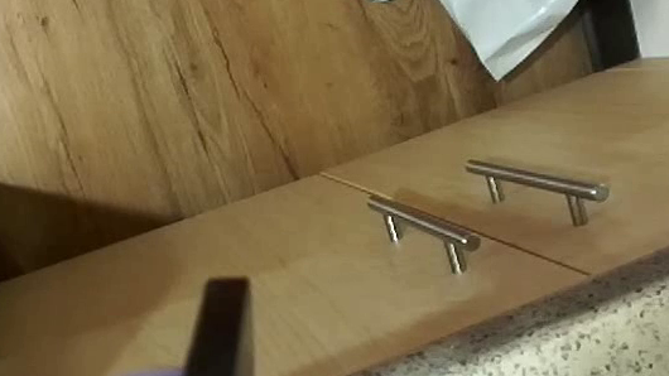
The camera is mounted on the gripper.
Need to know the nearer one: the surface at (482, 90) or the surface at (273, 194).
The surface at (273, 194) is closer to the camera.

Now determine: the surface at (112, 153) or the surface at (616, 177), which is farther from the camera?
The surface at (112, 153) is farther.

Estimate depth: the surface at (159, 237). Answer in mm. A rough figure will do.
I'd estimate 1043 mm.

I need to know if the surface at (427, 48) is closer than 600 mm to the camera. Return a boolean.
false

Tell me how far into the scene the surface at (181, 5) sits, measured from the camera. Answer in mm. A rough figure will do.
It's 1163 mm away.

